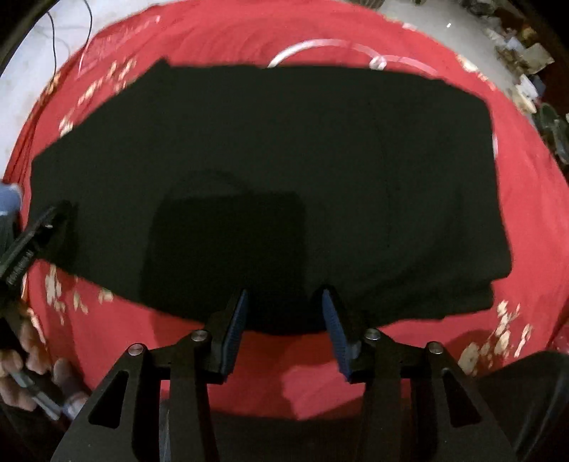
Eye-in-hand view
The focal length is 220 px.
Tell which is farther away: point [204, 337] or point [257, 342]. point [257, 342]
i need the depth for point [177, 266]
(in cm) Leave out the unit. 13.0
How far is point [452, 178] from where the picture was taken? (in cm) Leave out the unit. 10.7
